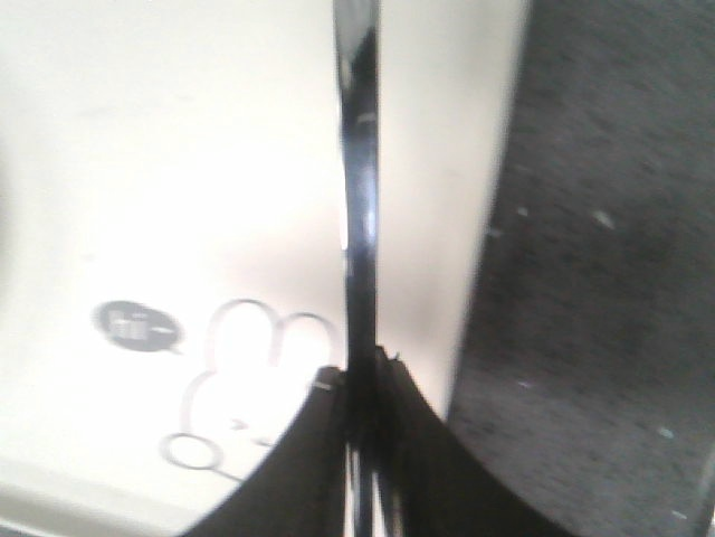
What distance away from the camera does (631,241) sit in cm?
19.2

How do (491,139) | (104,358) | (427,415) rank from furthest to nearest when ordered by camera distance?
(104,358)
(491,139)
(427,415)

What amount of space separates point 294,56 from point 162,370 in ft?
0.40

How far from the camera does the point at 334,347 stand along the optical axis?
20.0cm

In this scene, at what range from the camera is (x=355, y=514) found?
0.13 meters

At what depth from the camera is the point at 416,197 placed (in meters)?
0.19

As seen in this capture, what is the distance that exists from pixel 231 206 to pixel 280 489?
137mm

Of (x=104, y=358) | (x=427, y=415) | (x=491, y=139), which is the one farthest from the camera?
(x=104, y=358)

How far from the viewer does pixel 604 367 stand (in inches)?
7.81

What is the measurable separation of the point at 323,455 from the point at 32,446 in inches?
7.13

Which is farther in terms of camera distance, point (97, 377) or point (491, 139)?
point (97, 377)

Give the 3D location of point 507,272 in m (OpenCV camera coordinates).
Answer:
(0.054, 0.006, 0.195)

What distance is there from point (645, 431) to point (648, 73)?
0.12 m

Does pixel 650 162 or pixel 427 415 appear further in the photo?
pixel 650 162

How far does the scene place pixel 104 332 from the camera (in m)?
0.20

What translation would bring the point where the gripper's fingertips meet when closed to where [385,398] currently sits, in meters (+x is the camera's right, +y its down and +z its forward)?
(0.003, -0.007, -0.019)

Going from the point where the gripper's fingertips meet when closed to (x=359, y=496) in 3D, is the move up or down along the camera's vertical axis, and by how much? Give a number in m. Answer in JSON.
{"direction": "down", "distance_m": 0.023}

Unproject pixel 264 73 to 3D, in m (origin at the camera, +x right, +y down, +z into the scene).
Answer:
(-0.031, -0.062, 0.188)

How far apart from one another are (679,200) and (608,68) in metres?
0.05

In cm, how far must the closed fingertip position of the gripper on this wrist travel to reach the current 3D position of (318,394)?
2.1

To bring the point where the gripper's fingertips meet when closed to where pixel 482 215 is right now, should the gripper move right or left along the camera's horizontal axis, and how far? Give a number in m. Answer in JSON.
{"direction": "right", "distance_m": 0.041}

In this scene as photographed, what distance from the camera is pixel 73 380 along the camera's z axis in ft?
0.68

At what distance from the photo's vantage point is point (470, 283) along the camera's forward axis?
0.20m

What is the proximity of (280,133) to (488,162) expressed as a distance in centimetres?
7.2

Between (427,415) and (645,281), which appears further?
(645,281)

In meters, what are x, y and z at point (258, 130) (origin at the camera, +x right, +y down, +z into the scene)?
(-0.033, -0.043, 0.191)

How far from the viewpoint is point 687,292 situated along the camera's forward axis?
7.62 inches
